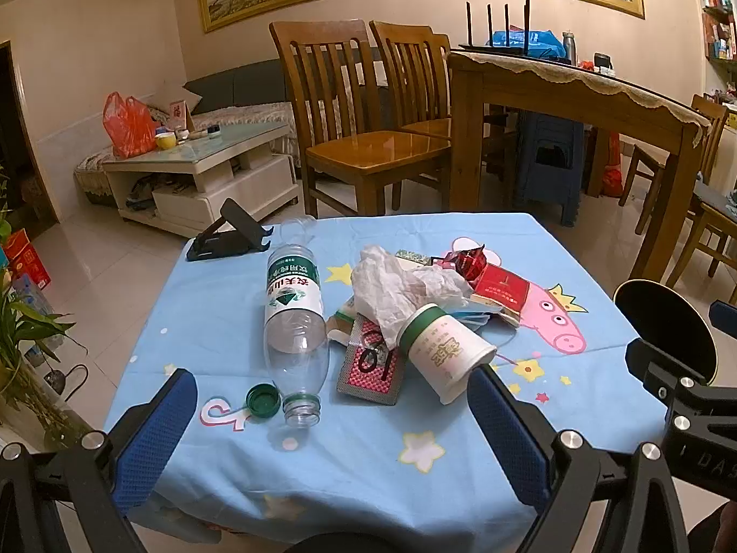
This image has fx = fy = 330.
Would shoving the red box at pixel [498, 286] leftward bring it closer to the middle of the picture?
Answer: yes
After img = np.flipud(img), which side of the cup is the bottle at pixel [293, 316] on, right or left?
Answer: left
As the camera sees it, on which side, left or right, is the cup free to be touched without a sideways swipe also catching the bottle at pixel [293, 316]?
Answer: right
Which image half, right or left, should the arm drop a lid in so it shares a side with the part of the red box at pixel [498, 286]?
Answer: right
